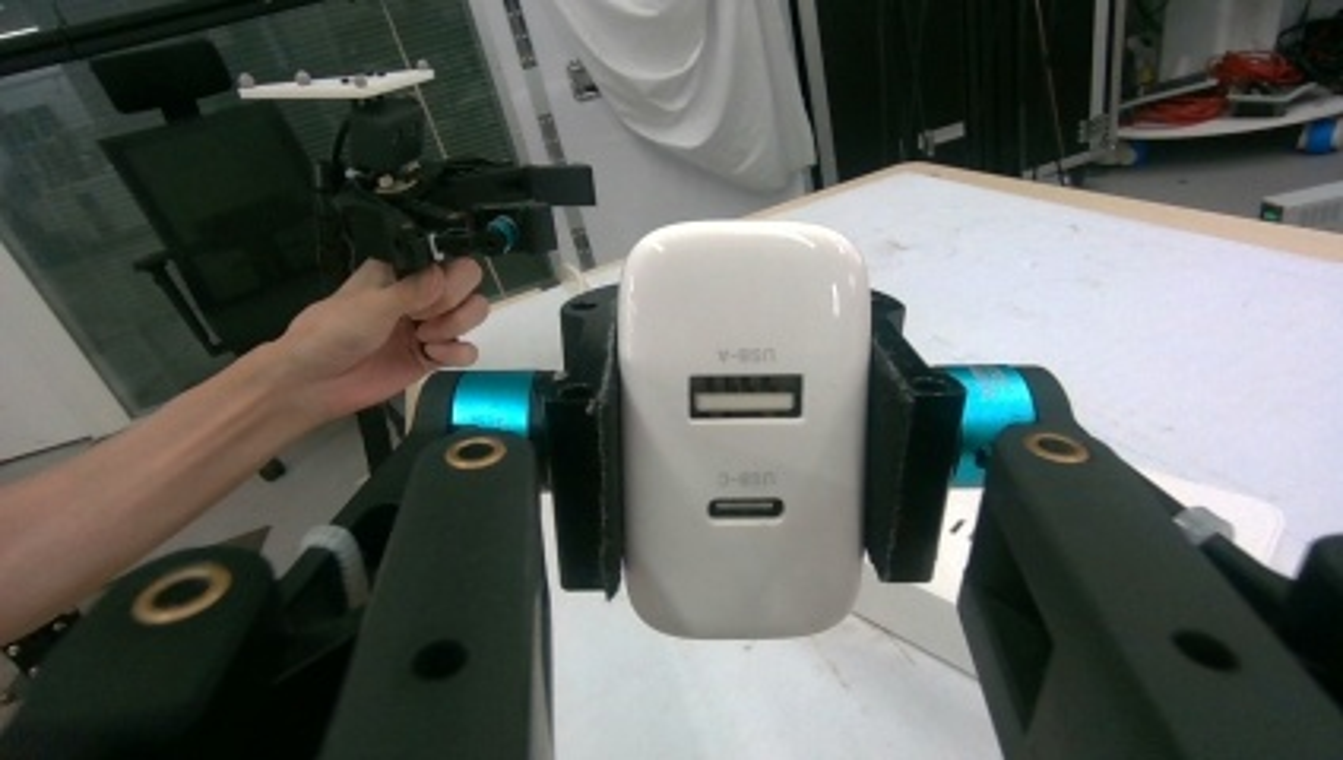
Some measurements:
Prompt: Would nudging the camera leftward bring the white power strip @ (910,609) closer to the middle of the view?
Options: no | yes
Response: no

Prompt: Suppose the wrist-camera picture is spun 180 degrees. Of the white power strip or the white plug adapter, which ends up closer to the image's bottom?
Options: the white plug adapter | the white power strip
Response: the white plug adapter

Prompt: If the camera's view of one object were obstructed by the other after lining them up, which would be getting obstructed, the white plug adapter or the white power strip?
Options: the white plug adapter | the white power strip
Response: the white power strip

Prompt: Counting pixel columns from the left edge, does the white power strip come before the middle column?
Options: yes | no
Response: no

